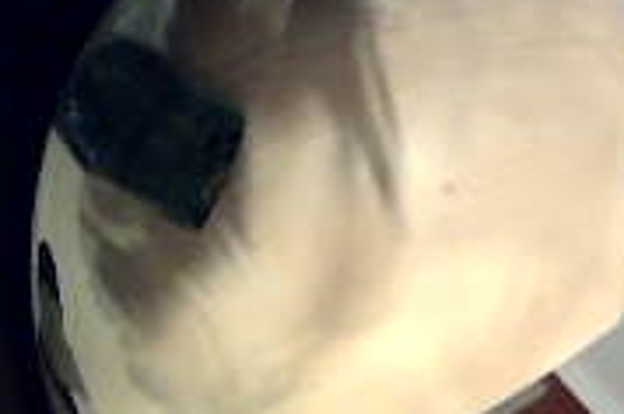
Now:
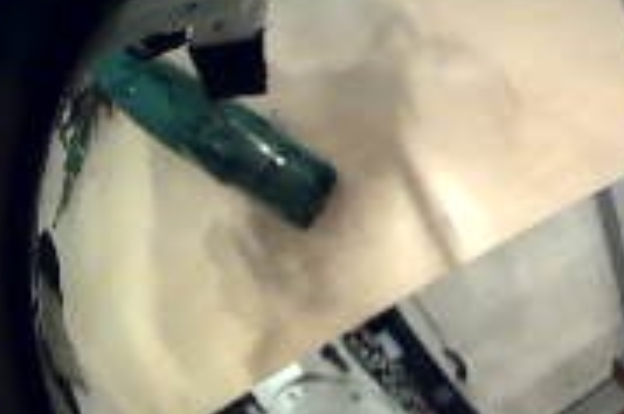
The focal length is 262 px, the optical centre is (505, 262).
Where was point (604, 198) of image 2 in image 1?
hidden
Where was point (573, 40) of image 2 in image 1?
[564, 260]
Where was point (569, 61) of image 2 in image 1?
[551, 287]
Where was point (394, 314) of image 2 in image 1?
hidden
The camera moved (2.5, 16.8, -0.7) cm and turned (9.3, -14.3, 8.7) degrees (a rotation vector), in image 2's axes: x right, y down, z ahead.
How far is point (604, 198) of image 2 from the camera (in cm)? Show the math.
Match in image 1: hidden, so can't triangulate
Estimated depth ≈ 100.1 cm
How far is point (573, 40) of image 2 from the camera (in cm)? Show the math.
Match in image 1: (564, 260)
Lens distortion: too large to triangulate
Estimated depth ≈ 14.4 cm
